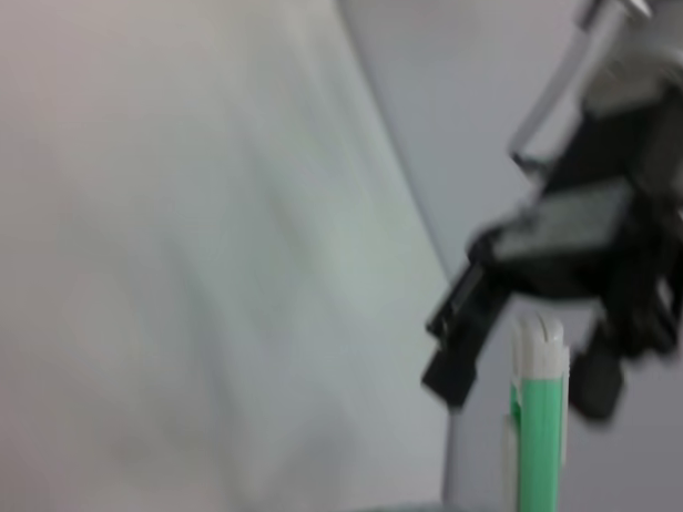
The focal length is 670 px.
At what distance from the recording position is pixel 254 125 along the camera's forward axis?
1.485 ft

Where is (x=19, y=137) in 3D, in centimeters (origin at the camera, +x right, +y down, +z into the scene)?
(-12.7, -4.7, 26.9)

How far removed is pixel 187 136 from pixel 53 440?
0.610 ft

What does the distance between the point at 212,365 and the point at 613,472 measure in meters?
0.38

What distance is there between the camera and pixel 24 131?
0.896 feet

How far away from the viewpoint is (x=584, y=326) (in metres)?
0.71

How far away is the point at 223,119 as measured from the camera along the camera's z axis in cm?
41.6

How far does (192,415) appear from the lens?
1.065 feet

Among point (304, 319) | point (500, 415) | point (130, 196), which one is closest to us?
point (130, 196)

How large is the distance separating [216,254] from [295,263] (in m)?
0.09

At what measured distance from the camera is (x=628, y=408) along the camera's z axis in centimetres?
60.4

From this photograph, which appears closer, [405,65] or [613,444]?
[613,444]

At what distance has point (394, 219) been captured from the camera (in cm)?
68.0

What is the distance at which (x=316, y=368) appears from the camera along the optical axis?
45.0cm

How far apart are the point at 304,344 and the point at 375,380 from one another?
11.4cm

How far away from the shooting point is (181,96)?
1.248 ft

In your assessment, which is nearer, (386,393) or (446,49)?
(386,393)

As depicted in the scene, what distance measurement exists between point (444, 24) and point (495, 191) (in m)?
0.19

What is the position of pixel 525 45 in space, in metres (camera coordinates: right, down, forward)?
(0.179, -0.205, 0.658)

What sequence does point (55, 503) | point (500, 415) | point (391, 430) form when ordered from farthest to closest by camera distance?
point (500, 415) → point (391, 430) → point (55, 503)

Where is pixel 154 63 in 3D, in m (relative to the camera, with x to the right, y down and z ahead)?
(-0.100, -0.104, 0.365)

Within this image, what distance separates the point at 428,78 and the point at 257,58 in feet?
0.88
